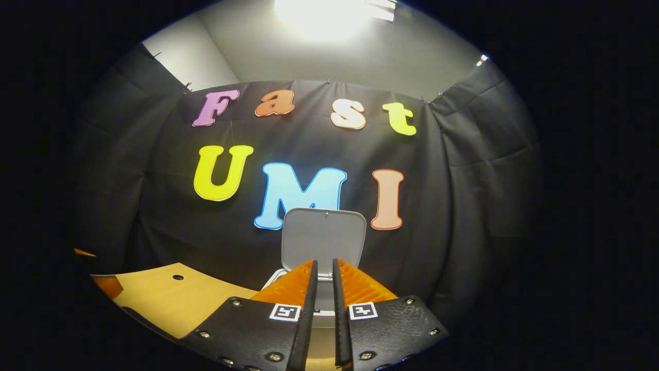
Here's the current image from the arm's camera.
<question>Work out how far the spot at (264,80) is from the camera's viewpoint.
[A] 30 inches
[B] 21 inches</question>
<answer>A</answer>
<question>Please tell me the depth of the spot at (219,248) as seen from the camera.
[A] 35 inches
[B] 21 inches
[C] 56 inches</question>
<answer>B</answer>
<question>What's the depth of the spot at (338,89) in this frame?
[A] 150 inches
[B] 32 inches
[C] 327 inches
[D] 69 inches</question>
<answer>B</answer>
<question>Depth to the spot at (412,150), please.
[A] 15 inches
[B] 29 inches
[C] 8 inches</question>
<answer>B</answer>
